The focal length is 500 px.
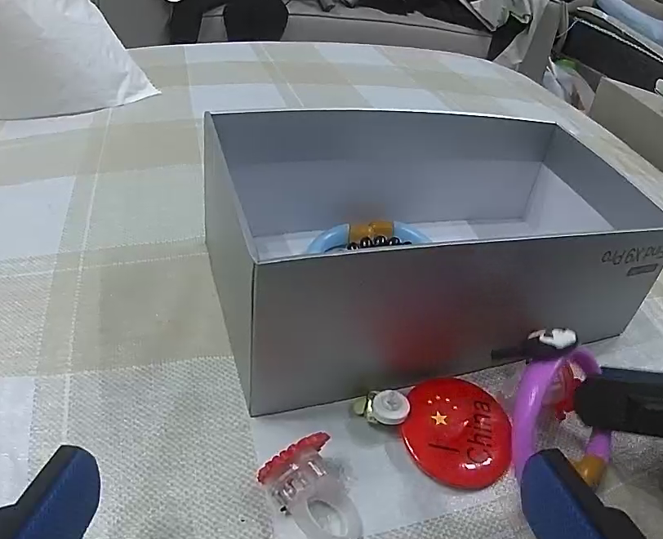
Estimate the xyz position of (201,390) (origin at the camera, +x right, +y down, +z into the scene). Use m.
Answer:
(-0.044, 0.041, 0.163)

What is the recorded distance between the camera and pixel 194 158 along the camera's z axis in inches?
11.39

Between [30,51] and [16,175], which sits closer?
[16,175]

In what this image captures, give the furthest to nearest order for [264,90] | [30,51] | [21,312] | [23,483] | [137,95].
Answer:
1. [264,90]
2. [137,95]
3. [30,51]
4. [21,312]
5. [23,483]

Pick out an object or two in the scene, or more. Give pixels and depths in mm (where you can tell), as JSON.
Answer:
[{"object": "red China badge", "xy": [459, 433], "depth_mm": 154}, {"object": "white tissue pack", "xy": [46, 45], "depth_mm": 301}, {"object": "purple bracelet", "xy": [536, 404]}, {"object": "blue bracelet", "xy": [327, 240]}, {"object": "grey box", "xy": [438, 314], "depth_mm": 153}]

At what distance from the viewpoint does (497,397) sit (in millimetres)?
176

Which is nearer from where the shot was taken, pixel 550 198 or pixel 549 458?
pixel 549 458

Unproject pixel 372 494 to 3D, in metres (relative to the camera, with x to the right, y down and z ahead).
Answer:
(0.013, 0.068, 0.141)

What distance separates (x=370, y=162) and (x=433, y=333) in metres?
0.096

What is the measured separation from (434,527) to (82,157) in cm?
27.8

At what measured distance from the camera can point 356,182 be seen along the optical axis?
0.749ft

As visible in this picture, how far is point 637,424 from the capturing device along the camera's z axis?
0.134 meters

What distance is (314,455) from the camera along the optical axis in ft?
0.436

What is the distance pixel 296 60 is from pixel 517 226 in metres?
0.312

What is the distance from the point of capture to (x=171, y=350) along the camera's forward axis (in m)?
0.174

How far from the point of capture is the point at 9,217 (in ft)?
0.739

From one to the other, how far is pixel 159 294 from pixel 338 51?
0.426m

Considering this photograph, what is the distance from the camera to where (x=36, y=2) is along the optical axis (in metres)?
0.287
